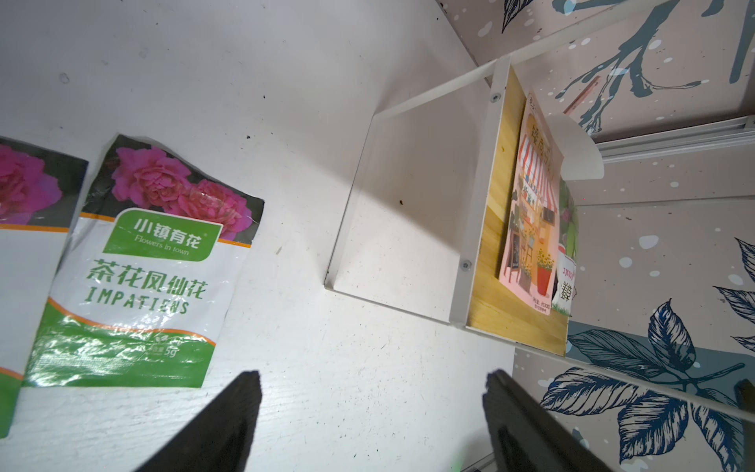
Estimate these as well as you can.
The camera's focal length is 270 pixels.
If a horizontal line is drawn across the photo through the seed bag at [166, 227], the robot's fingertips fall below it.
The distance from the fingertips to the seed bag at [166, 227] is 180 mm.
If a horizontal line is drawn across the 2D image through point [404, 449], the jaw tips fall above it.
